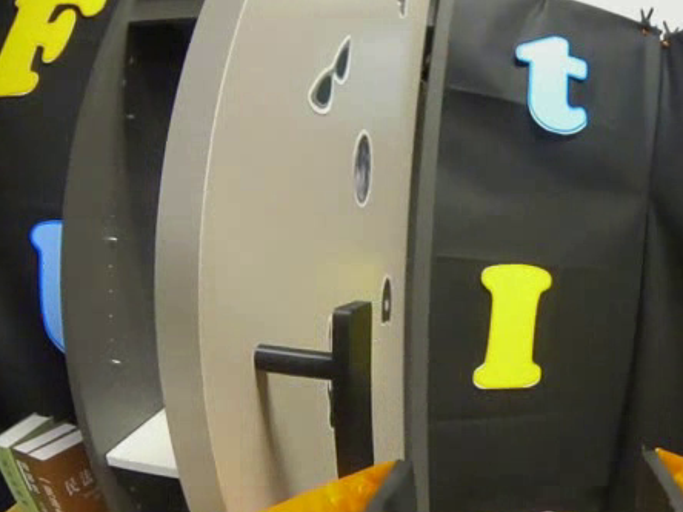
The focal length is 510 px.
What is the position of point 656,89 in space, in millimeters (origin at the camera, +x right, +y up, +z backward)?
(869, 557, -1132)

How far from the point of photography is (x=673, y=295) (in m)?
1.02

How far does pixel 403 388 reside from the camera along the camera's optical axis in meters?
0.49

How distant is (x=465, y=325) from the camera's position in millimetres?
1087

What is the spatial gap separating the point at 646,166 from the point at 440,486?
1.11 m

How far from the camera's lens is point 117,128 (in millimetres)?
555

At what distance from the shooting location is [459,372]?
3.575 ft

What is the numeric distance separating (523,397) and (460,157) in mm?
677

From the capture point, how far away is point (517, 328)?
1.10 meters

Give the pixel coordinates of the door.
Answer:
(280, 259)

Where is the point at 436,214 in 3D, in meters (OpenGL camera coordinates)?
(0.207, 0.104, -1.073)

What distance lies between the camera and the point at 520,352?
110.6 cm

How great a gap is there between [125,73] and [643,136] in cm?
125.2

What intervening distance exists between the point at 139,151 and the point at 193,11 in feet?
0.69

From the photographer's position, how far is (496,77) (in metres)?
1.08
